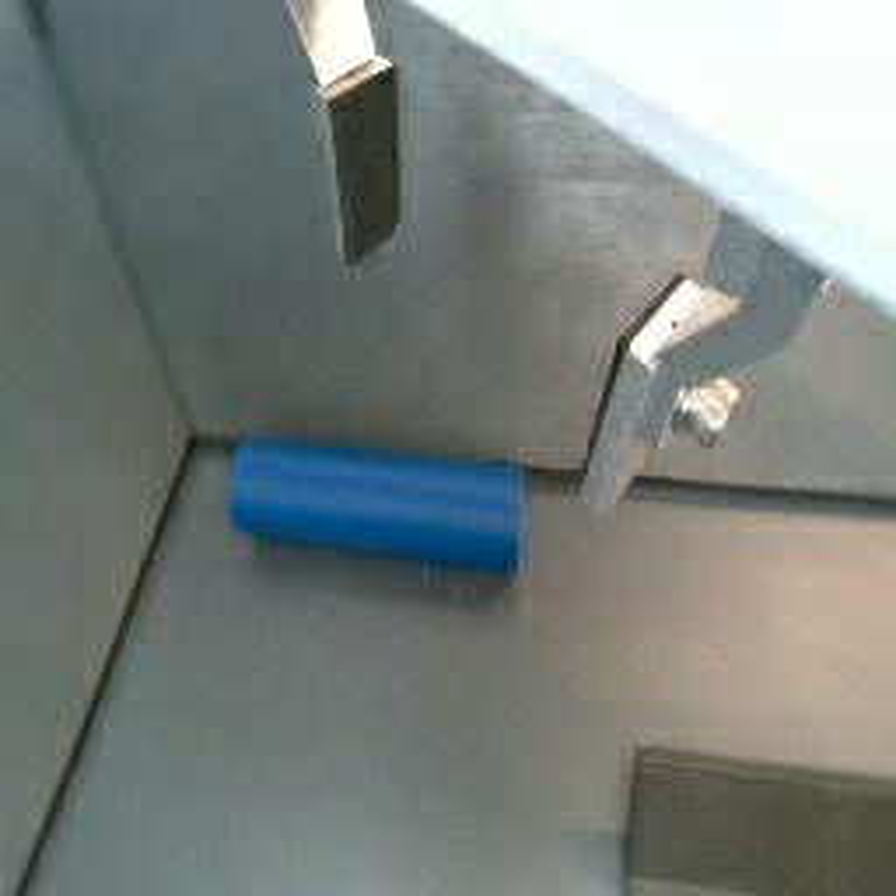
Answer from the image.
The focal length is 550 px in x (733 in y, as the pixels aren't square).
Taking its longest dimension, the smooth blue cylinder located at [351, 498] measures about 14.6 cm.
